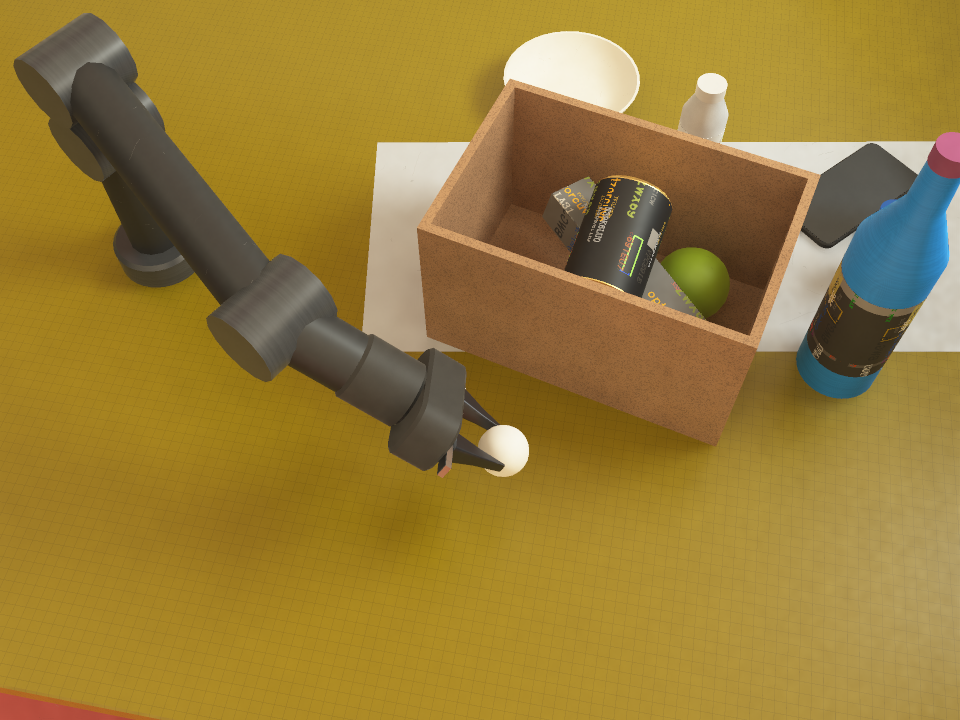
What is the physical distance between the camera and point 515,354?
0.960 metres

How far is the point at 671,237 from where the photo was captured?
102.6cm

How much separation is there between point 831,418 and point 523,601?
345 mm

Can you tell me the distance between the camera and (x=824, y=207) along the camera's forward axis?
1.081 metres

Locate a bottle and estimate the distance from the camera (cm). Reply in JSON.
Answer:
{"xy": [882, 281], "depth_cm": 81.6}

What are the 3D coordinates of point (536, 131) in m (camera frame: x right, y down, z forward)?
(0.055, -0.224, 0.987)

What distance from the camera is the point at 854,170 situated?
1109mm

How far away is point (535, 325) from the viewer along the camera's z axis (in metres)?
0.905

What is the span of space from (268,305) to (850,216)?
0.655 metres

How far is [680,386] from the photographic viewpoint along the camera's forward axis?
34.80 inches

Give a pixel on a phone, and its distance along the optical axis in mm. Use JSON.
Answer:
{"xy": [854, 193], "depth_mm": 1091}

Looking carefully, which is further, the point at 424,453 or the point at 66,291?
the point at 66,291

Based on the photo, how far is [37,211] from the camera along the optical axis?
1096 mm

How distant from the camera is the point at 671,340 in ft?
2.740

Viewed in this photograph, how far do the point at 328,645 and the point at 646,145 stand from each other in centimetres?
53.1

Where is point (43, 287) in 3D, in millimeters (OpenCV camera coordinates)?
(-452, -75, 1042)

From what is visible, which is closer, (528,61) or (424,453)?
(424,453)

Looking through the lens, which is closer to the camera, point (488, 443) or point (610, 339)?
point (488, 443)

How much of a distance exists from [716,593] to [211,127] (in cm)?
75.6
